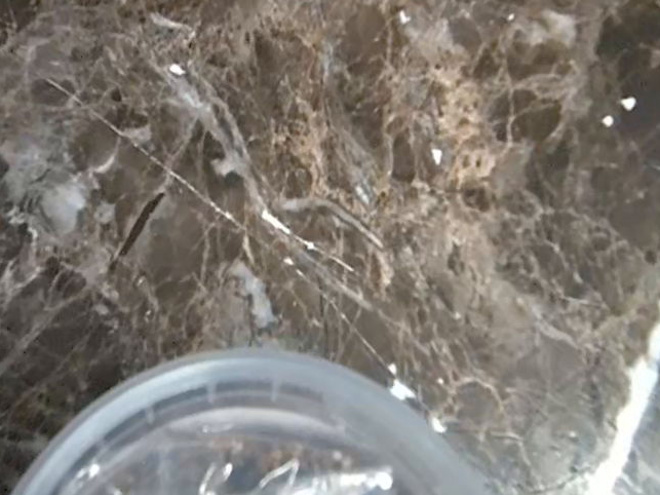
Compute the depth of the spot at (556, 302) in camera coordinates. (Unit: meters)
0.171

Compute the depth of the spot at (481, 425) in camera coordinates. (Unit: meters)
0.160

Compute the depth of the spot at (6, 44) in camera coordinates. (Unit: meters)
0.167

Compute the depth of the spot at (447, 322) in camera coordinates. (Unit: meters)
0.165

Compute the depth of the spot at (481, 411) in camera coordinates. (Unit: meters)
0.161

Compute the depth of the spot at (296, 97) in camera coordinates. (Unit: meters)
0.175

